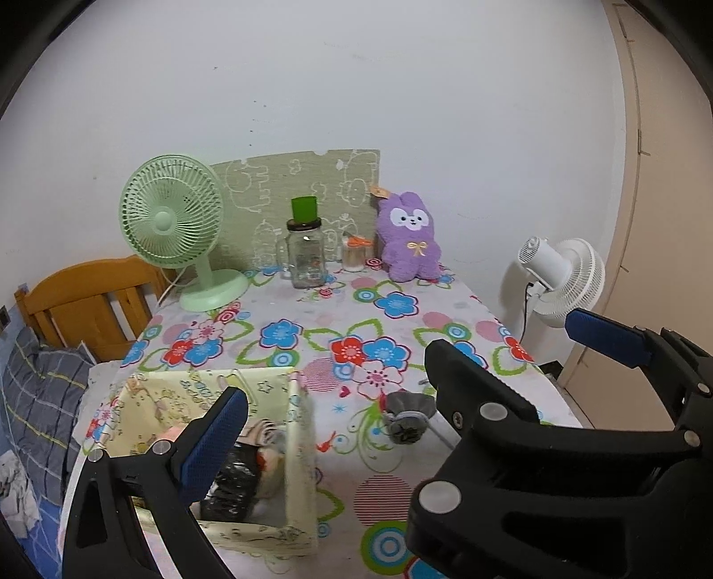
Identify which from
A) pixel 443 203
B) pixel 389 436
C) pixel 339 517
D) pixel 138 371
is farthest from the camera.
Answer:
pixel 443 203

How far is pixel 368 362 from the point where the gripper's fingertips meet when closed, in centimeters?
26.0

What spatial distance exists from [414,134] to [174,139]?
59.0 cm

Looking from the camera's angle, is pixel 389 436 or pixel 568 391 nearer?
pixel 389 436

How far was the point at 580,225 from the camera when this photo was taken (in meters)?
0.763

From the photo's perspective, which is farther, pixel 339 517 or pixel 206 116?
pixel 206 116

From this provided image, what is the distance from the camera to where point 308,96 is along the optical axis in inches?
18.58

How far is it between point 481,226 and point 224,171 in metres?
0.706

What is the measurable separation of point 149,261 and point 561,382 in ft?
5.717

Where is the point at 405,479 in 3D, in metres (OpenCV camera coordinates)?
(0.047, 0.169, 0.238)

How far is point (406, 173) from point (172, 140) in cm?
59.5

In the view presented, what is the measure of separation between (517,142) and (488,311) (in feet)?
1.767

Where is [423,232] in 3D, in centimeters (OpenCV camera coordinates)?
(14.2, -17.6, 58.1)

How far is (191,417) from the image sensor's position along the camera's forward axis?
250 millimetres

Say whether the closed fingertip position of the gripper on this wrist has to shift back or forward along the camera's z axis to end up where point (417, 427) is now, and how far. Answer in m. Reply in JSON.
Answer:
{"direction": "forward", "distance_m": 0.129}

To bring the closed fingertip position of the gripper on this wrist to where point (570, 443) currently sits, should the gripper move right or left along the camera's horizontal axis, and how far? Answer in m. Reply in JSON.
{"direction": "right", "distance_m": 0.049}

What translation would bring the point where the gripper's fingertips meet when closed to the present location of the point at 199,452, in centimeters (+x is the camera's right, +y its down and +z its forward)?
(-5.2, 1.1, -6.1)

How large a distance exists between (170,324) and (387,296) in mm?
455

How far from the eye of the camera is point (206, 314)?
19.62 inches

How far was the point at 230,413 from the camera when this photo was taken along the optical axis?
94mm

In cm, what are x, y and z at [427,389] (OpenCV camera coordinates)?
(8.9, 10.1, 34.0)

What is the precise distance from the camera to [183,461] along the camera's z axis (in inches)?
2.47

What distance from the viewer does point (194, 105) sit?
416mm

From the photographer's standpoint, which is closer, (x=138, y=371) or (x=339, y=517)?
(x=339, y=517)

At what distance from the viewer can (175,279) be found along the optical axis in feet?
2.073

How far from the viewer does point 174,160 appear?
321mm

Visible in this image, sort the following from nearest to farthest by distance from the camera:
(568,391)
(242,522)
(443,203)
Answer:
(242,522) < (443,203) < (568,391)
